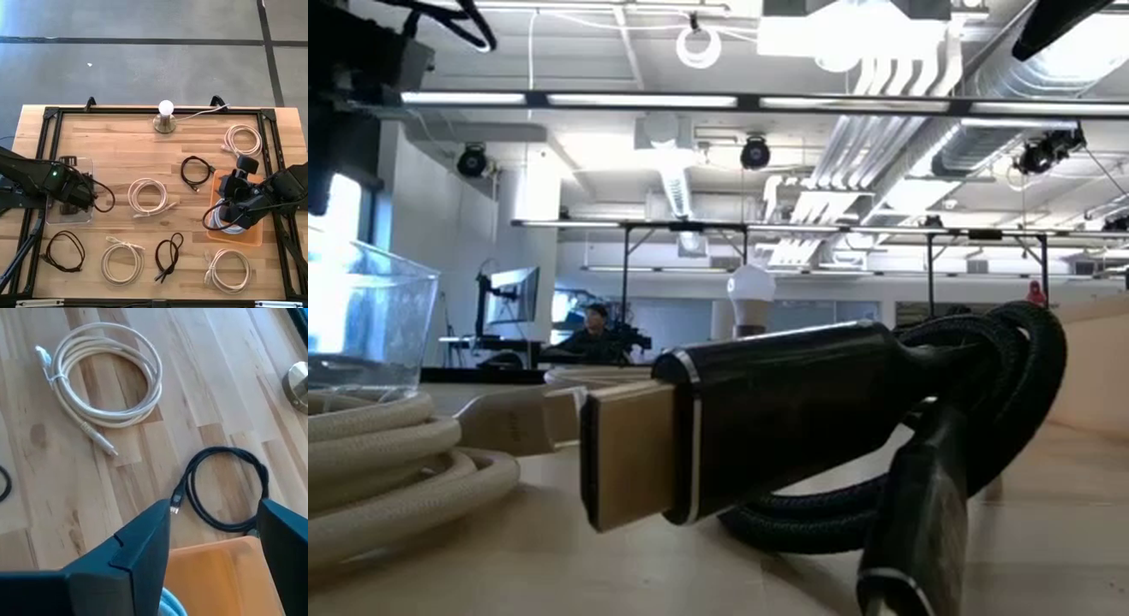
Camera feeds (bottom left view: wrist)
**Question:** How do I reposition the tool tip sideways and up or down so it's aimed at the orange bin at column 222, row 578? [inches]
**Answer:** 1.0 inches to the right / 7.6 inches down

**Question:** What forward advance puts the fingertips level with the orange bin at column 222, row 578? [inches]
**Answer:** approx. 6.6 inches

